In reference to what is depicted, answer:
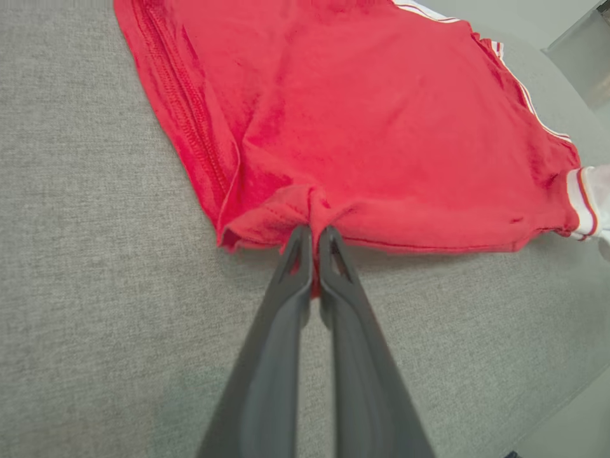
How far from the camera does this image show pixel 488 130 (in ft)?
1.022

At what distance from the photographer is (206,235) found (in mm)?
163

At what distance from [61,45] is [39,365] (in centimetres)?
17.4

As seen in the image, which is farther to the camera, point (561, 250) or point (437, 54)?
point (437, 54)

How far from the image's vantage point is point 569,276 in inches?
11.19

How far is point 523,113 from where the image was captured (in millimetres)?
354

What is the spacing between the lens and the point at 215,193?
168 millimetres

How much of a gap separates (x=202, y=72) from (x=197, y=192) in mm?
87

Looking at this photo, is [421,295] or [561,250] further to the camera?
[561,250]

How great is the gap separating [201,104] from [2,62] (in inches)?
4.16

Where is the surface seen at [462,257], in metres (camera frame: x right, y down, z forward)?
(0.117, 0.021, 0.230)

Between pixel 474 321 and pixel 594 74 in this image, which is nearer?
pixel 474 321

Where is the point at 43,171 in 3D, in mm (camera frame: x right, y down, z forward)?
(-125, -28, 144)

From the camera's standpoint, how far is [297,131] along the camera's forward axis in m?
0.216

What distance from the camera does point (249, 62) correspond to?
21.8 centimetres

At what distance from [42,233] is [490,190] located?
0.318m

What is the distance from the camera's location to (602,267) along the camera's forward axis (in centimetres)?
31.7

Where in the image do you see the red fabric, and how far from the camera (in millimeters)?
(356,127), 240 millimeters
